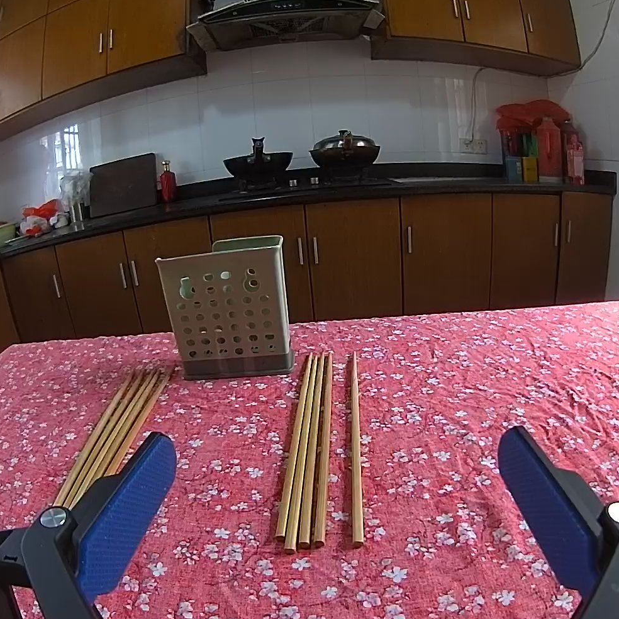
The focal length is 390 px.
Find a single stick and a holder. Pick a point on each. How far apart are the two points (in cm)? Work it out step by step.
Single stick: pixel (355, 448), depth ≈ 29.7 cm
Holder: pixel (229, 307), depth ≈ 39.1 cm
Offset in the image plane ≈ 17.1 cm
Depth offset = 39.1 - 29.7 = 9.4 cm
Straight-line distance = sqrt(offset in the image plane^2 + depth offset^2) = sqrt(17.1^2 + 9.4^2) = 19.5 cm
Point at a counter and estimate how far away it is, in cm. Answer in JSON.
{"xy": [454, 182], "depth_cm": 158.0}
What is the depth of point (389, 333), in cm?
51.1
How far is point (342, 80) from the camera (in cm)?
176.5
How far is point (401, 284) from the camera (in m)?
1.608
